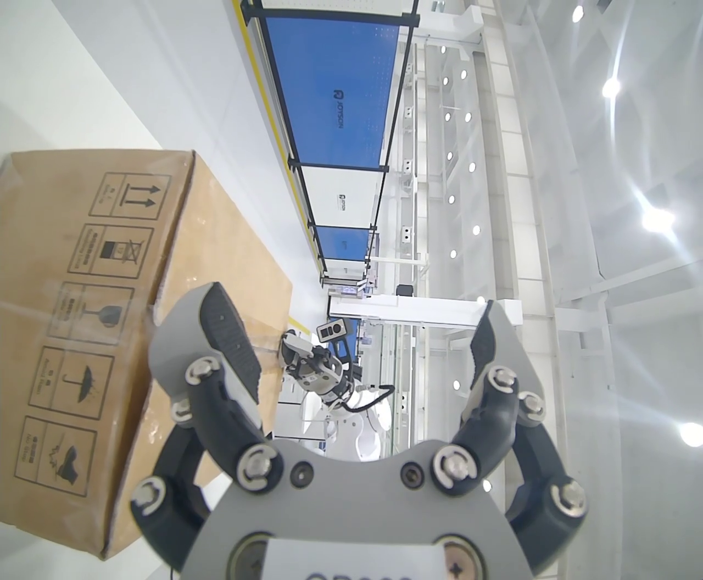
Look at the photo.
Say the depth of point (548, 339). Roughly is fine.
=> 453 centimeters.
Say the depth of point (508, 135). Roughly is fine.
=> 496 centimeters.
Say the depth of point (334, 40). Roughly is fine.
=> 181 centimeters.
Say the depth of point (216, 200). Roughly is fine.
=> 19 centimeters.
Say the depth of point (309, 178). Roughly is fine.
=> 327 centimeters.
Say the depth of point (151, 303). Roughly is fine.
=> 14 centimeters.
